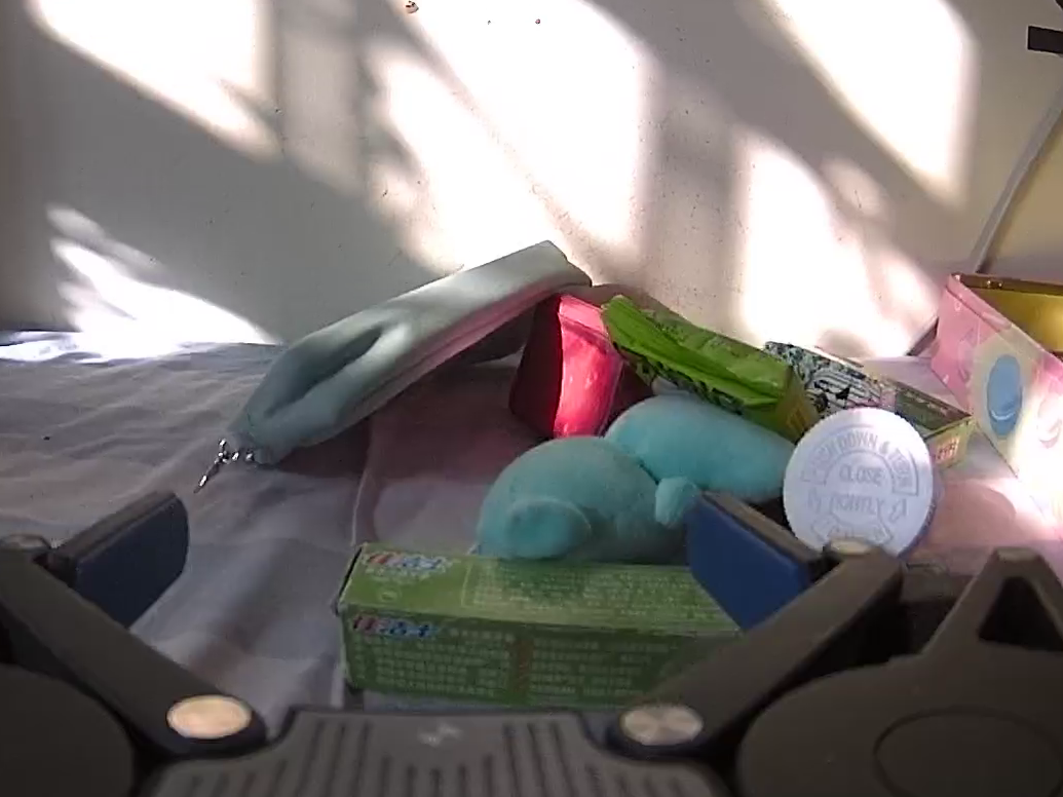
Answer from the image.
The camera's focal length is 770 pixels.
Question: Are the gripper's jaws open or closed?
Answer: Open

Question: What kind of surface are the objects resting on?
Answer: They are resting on a pale, wrinkled cloth in front of a light-coloured wall.

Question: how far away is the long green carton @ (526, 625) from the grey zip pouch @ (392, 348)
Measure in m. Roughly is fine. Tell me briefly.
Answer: Around 0.15 m.

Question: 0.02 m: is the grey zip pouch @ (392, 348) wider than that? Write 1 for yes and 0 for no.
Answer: 1

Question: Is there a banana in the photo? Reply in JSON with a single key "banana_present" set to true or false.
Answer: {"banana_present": false}

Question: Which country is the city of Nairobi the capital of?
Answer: Nairobi is the capital of Kenya.

